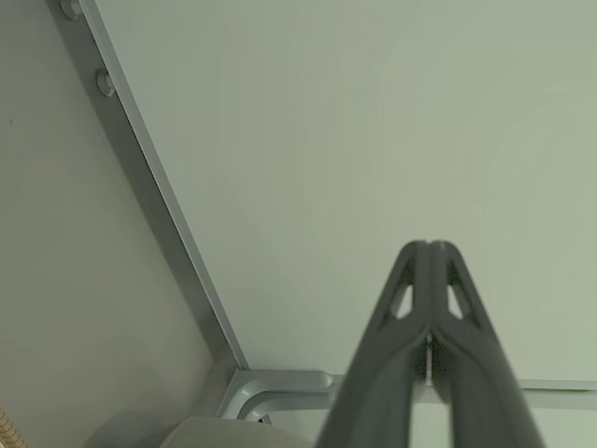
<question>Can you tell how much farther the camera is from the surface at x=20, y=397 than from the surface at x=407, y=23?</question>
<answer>Roughly 3.8 inches.</answer>
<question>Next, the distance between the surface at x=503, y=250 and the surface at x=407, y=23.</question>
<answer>Roughly 13.2 inches.</answer>
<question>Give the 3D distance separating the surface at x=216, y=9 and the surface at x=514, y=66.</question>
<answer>Roughly 13.5 inches.</answer>
